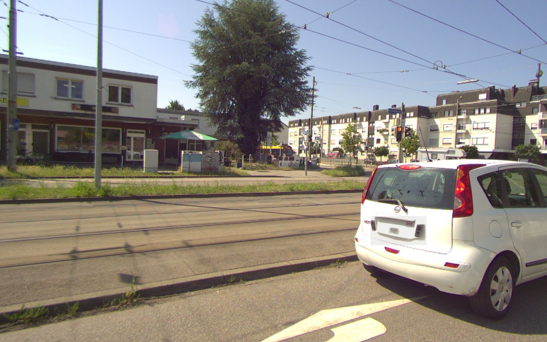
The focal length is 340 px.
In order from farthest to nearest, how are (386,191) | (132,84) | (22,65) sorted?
1. (132,84)
2. (22,65)
3. (386,191)

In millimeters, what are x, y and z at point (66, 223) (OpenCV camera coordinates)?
(-3982, 970, 6491)

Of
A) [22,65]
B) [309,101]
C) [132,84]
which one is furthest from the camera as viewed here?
[309,101]

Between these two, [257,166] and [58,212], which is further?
[257,166]

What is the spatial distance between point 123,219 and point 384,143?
3016 inches

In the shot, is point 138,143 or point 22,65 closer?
point 22,65

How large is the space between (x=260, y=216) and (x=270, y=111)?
28.9 metres

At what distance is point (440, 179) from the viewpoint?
11.5 ft

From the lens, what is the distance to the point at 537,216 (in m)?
3.76

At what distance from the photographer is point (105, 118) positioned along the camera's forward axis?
87.5ft

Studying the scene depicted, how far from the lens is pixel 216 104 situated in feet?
120

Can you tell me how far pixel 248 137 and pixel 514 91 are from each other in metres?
56.5

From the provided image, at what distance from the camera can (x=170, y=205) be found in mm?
8913

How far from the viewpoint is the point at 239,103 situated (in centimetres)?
3760

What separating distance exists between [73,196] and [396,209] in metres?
8.70

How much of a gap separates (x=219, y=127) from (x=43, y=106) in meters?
16.6

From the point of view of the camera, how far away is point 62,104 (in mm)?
23469

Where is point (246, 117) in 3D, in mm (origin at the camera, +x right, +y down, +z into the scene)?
(-2936, -5646, 37039)

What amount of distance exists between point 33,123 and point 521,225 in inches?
1183

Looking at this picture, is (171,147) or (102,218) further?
(171,147)

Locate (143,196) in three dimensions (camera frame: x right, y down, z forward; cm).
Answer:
(-387, 73, 999)

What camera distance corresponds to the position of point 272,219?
7.58 m

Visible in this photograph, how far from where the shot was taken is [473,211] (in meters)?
3.24
